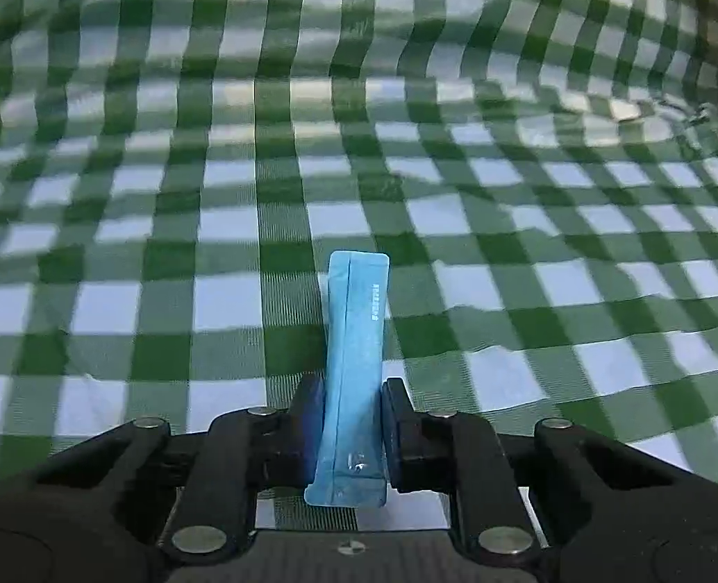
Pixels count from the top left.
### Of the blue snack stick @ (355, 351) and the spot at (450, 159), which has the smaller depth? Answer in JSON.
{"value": "blue snack stick @ (355, 351)"}

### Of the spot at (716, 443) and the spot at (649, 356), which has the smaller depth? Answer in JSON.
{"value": "spot at (716, 443)"}

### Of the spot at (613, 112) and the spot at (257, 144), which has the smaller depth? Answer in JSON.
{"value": "spot at (257, 144)"}

